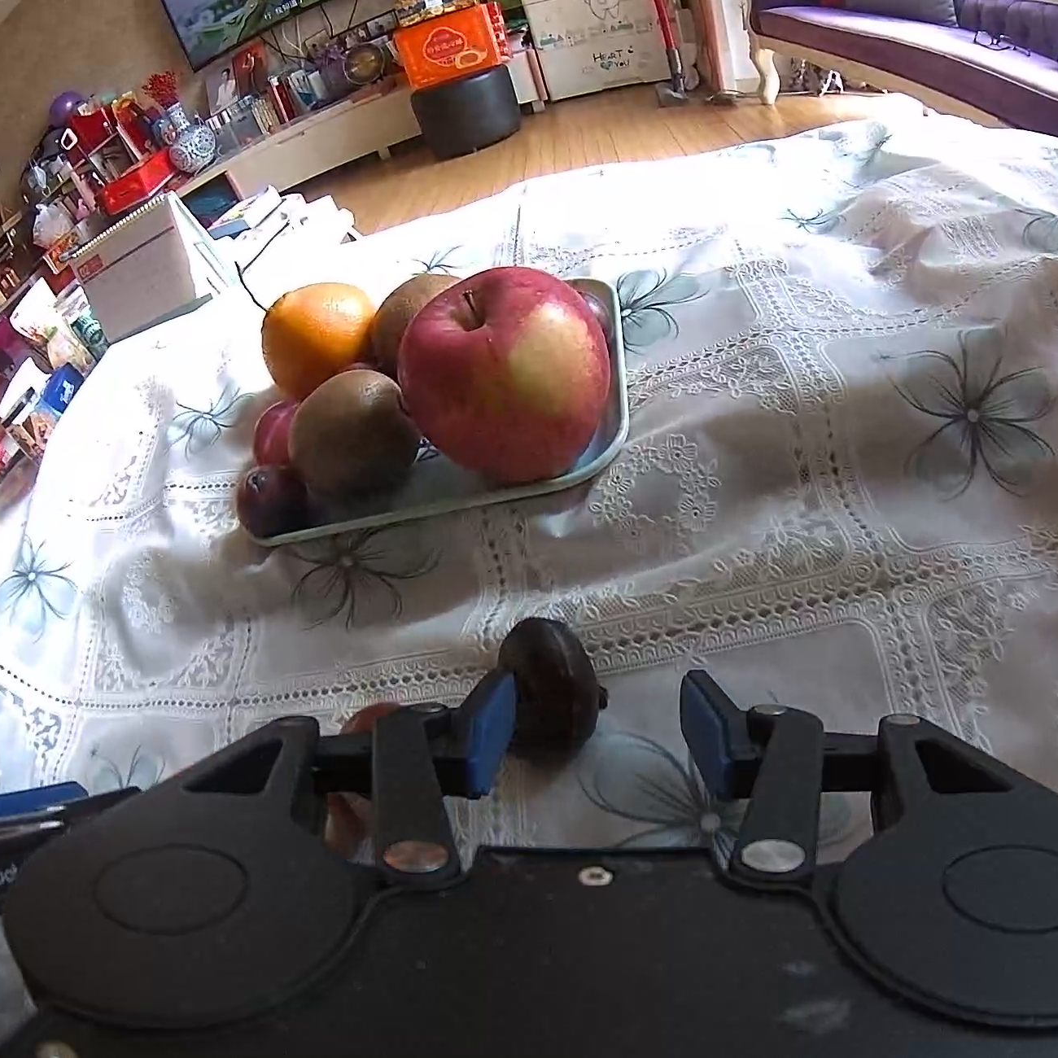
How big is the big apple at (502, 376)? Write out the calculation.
Physical size ≈ 7.3 cm
Edge pixels: (459, 464), (552, 276)
Size in pixels = sqrt((552 - 459)^2 + (464 - 276)^2) = 210 px
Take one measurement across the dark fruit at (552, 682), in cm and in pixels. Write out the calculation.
Physical size ≈ 4.0 cm
Edge pixels: (542, 618), (564, 750)
Size in pixels = sqrt((564 - 542)^2 + (750 - 618)^2) = 134 px
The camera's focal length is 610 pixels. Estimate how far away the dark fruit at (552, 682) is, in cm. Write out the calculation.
Distance from the camera = focal length * physical size / size in pixels = 610 * 4.0 / 134 = 18.2 cm
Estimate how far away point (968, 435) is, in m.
0.20
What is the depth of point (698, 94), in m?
1.83
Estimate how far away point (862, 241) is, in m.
0.30
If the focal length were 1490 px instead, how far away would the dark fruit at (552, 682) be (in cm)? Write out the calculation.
Distance from the camera = focal length * physical size / size in pixels = 1490 * 4.0 / 134 = 44.5 cm
